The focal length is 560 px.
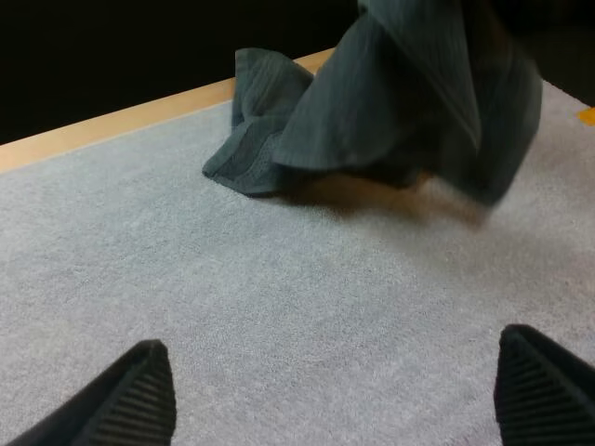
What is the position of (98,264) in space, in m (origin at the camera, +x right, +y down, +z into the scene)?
(-0.203, 0.030, 0.547)

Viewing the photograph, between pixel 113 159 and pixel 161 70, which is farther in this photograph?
pixel 161 70

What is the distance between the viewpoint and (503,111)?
0.473 metres

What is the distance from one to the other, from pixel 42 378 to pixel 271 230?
24.5 cm

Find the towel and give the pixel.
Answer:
[418, 103]

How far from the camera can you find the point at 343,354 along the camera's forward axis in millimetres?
476

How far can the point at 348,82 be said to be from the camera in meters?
0.467

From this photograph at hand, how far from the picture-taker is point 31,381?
45.7 cm

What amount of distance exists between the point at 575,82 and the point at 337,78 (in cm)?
46.5

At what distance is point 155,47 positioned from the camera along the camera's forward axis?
80.9cm

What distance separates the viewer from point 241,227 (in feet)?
1.916

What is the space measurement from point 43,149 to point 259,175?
0.895 ft

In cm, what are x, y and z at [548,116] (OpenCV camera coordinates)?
(30.5, -15.0, 73.1)

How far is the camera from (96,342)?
0.483 meters

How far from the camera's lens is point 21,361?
470mm

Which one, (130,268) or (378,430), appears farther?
(130,268)

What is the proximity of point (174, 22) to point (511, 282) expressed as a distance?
0.587 metres

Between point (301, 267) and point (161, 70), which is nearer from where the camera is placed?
point (301, 267)
